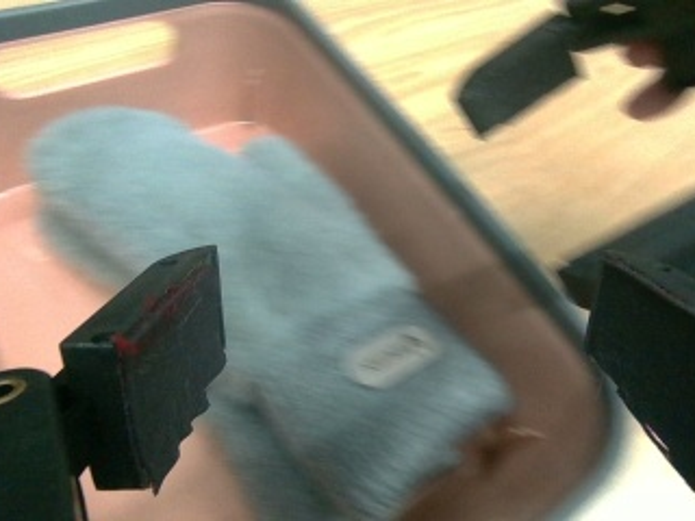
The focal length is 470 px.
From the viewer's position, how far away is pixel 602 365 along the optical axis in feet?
0.299

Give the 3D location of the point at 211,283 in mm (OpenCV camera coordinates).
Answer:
(-26, 4, 90)

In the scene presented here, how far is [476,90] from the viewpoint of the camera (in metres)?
0.158

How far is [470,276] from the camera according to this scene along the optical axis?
7.72 inches

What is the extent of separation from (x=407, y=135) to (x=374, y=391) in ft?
0.362

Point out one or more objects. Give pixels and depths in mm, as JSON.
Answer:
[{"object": "pink tray", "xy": [509, 270], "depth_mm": 178}, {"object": "grey mitten", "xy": [272, 315], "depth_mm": 175}]

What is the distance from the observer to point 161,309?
0.237 ft

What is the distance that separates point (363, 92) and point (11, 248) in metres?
0.188

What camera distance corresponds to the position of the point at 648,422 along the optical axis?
79 millimetres

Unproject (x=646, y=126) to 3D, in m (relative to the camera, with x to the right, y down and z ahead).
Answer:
(0.234, -0.105, 0.360)

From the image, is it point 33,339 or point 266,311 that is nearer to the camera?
point 266,311

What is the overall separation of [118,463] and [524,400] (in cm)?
16.0

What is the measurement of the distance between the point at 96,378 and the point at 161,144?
16.3 cm

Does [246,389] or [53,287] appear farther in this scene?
[53,287]

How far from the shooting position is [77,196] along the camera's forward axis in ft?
0.606

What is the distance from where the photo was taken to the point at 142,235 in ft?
0.584

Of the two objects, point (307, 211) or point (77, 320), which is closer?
point (307, 211)

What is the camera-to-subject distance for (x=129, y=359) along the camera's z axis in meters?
0.063
